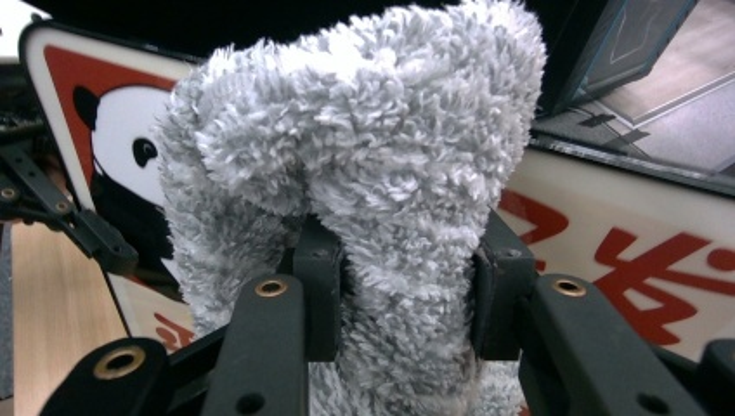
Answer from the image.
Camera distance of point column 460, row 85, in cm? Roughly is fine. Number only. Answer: 7
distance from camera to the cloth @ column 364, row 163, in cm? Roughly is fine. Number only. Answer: 7
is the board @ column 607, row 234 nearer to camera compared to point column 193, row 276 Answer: no
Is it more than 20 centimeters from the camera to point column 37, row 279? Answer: yes
